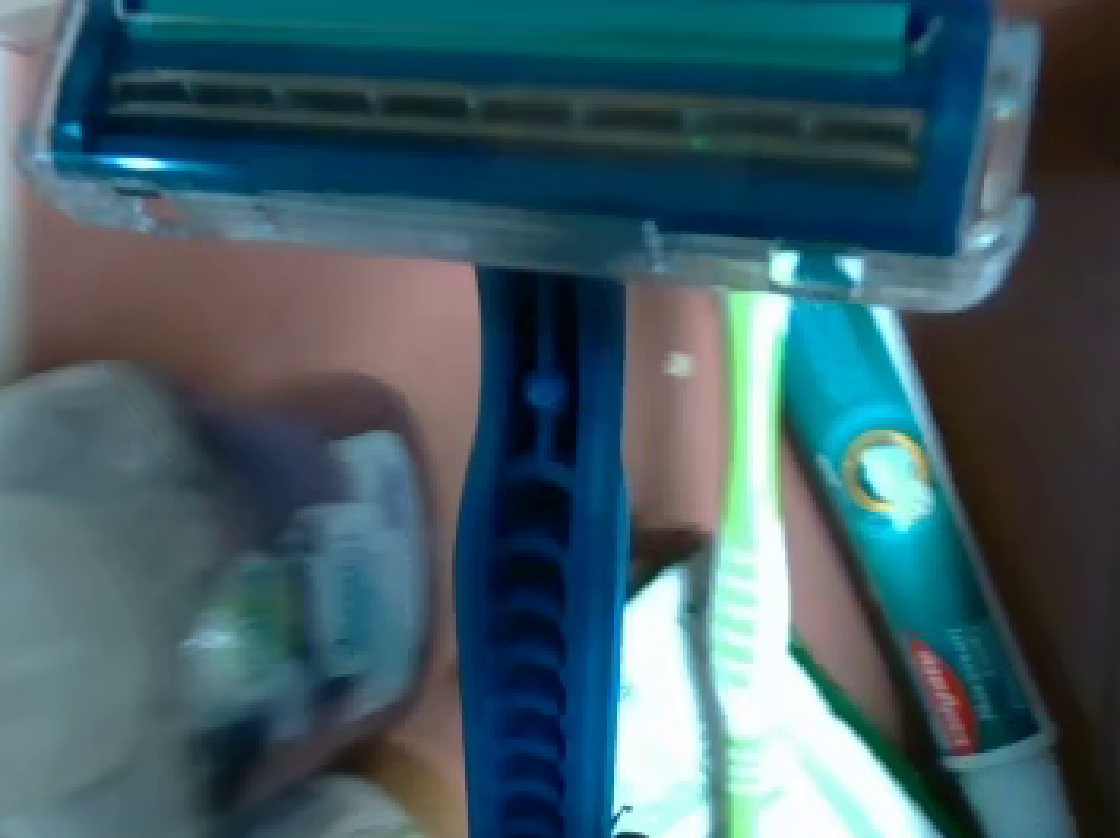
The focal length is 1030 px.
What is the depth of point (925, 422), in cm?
19.2
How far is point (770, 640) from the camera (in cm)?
18.6
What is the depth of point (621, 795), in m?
0.199
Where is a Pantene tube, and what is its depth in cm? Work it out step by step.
Location: (862, 425)
Endpoints: (874, 598), (978, 559)
Apparent span = √((978 - 874)² + (598 - 559)²) = 111 px
True span ≈ 2.0 cm
Depth = focal length · true span / apparent span = 1030 · 2.0 / 111 = 18.6 cm
